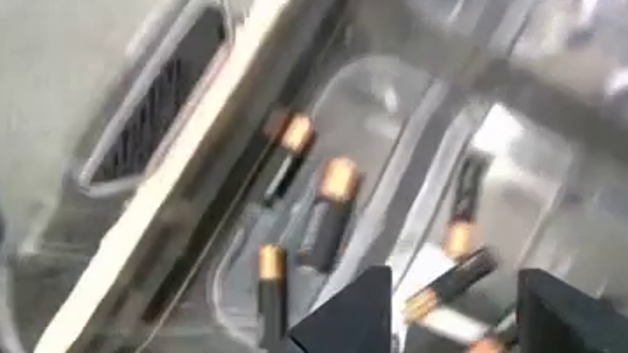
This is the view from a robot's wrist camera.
measured distance the surface at [572, 304] to the surface at [502, 294] - 15.6cm
the surface at [572, 304] observed depth - 8.0cm
depth reading for the surface at [460, 262] - 23.0cm
depth of the surface at [264, 144] - 26.6cm
distance camera to the surface at [319, 252] - 25.2cm
the surface at [581, 30] depth value - 24.5cm
Euclidean distance the surface at [519, 208] to the surface at [460, 262] - 3.6cm
dist the surface at [581, 30] to the surface at [319, 252] - 15.5cm
